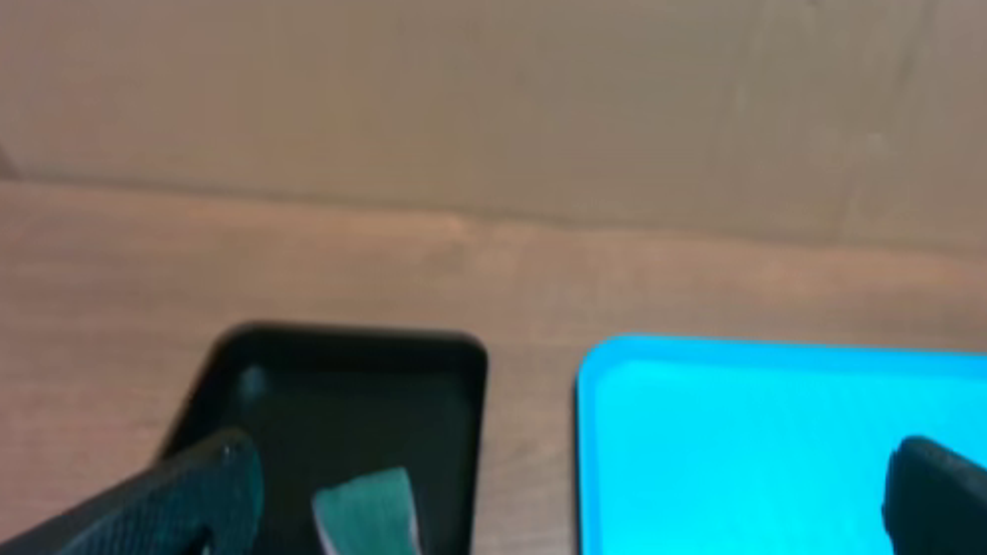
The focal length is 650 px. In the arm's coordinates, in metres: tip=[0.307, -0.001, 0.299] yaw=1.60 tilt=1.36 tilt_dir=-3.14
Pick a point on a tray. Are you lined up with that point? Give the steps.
Tray: pixel (353, 402)
Going straight down, the gripper lands: below the picture
Offset right in the picture ≈ -0.118 m
Offset up in the picture ≈ 0.231 m
Picture right, in the arm's axes = (cos(yaw), sin(yaw)) = (cos(1.60), sin(1.60)) = (-0.029, 1.000)
Picture up, in the arm's axes = (-sin(yaw), cos(yaw)) = (-1.000, -0.029)
Move = offset right * picture right + offset up * picture up = -0.118 * (-0.029, 1.000) + 0.231 * (-1.000, -0.029) = (-0.228, -0.125) m
Target = tip + move = (0.307, -0.001) + (-0.228, -0.125) = (0.079, -0.126) m
Length of the move = sqrt((-0.228)^2 + (-0.125)^2) = 0.260 m
Lined up (within 0.02 m)? 0.260 >= 0.02, so no
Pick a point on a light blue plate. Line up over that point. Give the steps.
Light blue plate: pixel (741, 434)
Going straight down, the gripper lands: below the picture
Offset right in the picture ≈ 0.161 m
Offset up in the picture ≈ 0.226 m
Picture right, in the arm's axes = (cos(yaw), sin(yaw)) = (cos(1.60), sin(1.60)) = (-0.029, 1.000)
Picture up, in the arm's axes = (-sin(yaw), cos(yaw)) = (-1.000, -0.029)
Move = offset right * picture right + offset up * picture up = 0.161 * (-0.029, 1.000) + 0.226 * (-1.000, -0.029) = (-0.231, 0.154) m
Target = tip + move = (0.307, -0.001) + (-0.231, 0.154) = (0.076, 0.153) m
Length of the move = sqrt((-0.231)^2 + 0.154^2) = 0.278 m
Lined up before moving (within 0.02 m)? 0.278 >= 0.02, so no
